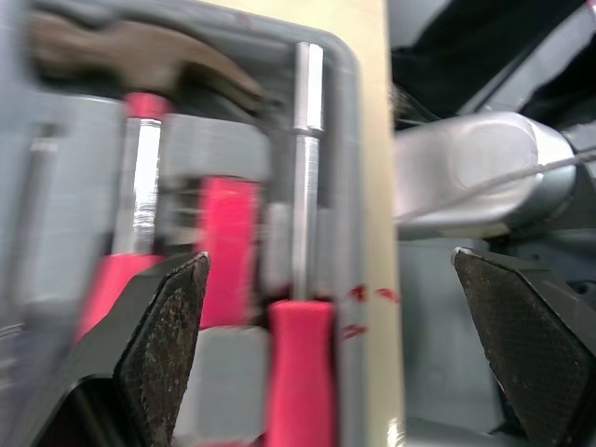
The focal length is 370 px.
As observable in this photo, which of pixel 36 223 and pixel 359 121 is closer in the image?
pixel 36 223

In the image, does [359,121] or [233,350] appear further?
[359,121]

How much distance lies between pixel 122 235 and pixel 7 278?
31mm

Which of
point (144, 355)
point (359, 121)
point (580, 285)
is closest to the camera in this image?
point (144, 355)

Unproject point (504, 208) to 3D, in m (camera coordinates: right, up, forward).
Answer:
(0.148, 0.012, 0.271)

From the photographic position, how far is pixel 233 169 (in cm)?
12.7

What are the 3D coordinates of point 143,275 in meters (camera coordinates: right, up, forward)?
(-0.033, -0.011, 0.076)

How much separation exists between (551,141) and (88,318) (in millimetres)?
306

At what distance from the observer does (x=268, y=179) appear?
13.2 cm

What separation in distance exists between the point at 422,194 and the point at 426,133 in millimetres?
53

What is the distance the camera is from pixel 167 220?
0.122 metres

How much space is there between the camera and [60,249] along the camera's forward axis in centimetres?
10.7

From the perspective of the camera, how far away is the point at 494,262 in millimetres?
85

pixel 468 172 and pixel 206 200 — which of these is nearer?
pixel 206 200

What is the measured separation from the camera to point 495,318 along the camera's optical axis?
84 mm

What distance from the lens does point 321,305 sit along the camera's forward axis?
12.4 centimetres

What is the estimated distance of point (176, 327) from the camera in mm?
78

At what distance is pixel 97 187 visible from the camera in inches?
4.49

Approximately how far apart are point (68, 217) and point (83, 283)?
0.021 m

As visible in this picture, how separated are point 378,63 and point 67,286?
0.157m

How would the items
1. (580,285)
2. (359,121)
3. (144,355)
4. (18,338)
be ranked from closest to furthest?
(144,355) < (18,338) < (359,121) < (580,285)

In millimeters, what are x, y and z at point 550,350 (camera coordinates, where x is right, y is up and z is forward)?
(45, -23, 66)

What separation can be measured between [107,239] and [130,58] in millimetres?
62
